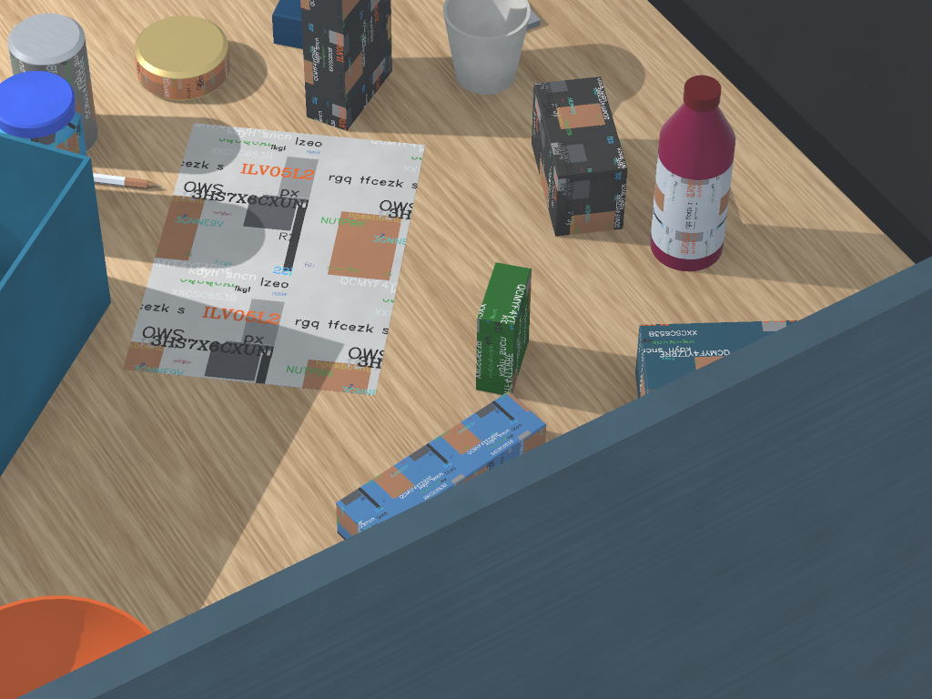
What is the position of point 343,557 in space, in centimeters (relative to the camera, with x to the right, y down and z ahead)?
(-6.3, 10.7, 132.8)

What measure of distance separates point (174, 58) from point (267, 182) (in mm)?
155

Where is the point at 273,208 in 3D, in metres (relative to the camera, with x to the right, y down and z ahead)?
(-0.168, -0.123, 2.242)

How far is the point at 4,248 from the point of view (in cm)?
216.0

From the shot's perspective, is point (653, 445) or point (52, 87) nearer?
point (653, 445)

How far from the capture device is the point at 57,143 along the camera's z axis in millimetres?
2126

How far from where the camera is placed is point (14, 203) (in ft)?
6.924

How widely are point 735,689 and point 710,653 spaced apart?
0.216 ft

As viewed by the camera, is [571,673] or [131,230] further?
[131,230]

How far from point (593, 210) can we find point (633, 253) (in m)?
0.050

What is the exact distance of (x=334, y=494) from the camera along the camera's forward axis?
2.032 meters

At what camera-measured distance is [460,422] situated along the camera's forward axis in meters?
2.030

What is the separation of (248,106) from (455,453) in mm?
477

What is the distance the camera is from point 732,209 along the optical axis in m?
2.246

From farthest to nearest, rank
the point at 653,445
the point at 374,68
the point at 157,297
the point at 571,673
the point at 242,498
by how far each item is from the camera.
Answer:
the point at 374,68 → the point at 157,297 → the point at 242,498 → the point at 571,673 → the point at 653,445

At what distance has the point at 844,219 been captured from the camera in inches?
88.15

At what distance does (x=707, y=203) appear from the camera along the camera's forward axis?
213.7 centimetres
